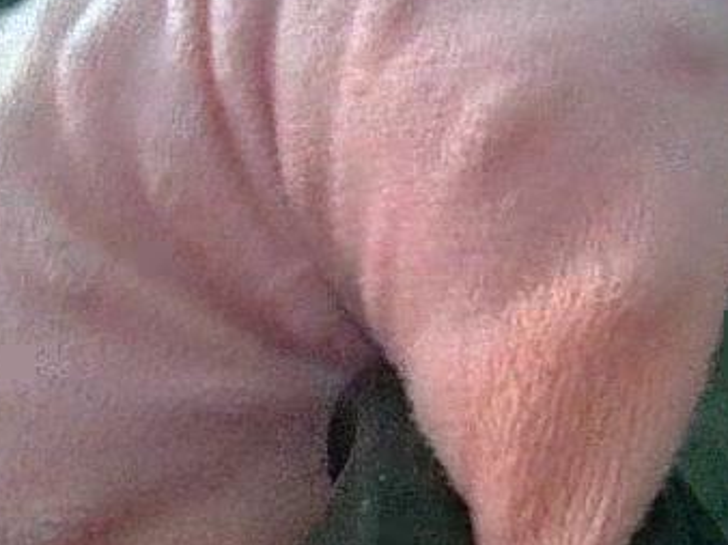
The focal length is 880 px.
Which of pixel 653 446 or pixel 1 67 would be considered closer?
pixel 653 446

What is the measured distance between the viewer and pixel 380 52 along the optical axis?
0.084 m

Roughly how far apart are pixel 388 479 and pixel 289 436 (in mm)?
37

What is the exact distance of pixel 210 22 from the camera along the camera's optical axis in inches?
4.07

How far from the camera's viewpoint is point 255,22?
98 millimetres

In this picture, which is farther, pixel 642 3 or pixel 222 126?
pixel 222 126

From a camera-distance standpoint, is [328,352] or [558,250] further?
[328,352]

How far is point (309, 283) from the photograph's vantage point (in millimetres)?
100

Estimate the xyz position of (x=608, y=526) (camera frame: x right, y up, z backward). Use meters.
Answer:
(0.017, -0.018, -0.059)

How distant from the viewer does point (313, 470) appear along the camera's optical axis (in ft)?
0.335

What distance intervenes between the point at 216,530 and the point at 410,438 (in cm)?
3.2

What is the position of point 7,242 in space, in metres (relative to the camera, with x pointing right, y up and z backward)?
(-0.041, 0.003, -0.104)

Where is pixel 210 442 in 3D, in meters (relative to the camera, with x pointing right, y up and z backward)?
(-0.017, -0.019, -0.099)

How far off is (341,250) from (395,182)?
1.4 centimetres

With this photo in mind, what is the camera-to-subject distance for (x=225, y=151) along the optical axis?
101mm

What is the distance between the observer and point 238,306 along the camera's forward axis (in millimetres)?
102

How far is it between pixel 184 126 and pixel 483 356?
0.053 meters

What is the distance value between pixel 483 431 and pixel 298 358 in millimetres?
43

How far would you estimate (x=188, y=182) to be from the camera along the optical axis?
0.102 metres

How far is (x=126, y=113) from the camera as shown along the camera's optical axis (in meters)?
0.107

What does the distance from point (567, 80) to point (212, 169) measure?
45 mm
